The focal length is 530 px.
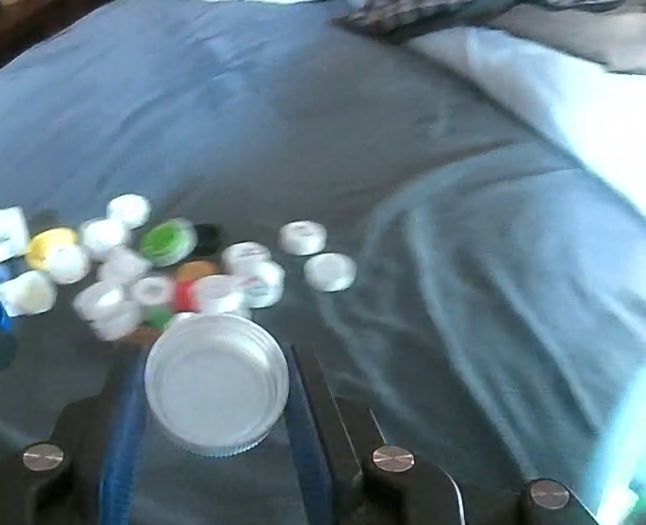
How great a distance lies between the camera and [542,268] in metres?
0.429

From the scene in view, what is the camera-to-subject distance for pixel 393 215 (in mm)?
457

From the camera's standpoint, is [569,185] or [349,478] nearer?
[349,478]

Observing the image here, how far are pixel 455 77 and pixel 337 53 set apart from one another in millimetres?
172

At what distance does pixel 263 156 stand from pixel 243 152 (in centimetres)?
2.1

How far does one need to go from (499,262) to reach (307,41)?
480 millimetres

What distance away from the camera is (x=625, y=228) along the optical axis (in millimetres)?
483

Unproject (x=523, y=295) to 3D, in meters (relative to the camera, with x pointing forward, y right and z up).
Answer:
(0.402, 0.161, -0.028)

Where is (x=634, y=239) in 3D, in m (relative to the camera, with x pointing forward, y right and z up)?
(0.474, 0.322, 0.016)

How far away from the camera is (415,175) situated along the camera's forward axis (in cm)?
50.8

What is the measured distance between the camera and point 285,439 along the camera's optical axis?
294 millimetres

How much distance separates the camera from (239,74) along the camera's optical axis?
25.04 inches

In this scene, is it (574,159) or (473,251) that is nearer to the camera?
(473,251)

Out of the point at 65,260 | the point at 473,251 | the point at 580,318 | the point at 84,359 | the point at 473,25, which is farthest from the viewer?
the point at 473,25

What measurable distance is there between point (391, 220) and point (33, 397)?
1.025 feet

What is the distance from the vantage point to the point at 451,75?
689mm

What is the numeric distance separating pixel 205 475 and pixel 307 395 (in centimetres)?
20.1

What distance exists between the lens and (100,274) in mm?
364

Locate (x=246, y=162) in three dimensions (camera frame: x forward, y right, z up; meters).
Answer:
(0.504, -0.073, 0.097)

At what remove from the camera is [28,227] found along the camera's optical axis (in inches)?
15.91

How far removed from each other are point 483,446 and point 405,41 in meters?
0.629

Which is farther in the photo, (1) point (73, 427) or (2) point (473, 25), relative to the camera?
(2) point (473, 25)

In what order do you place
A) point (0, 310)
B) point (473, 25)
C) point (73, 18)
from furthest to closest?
1. point (73, 18)
2. point (473, 25)
3. point (0, 310)
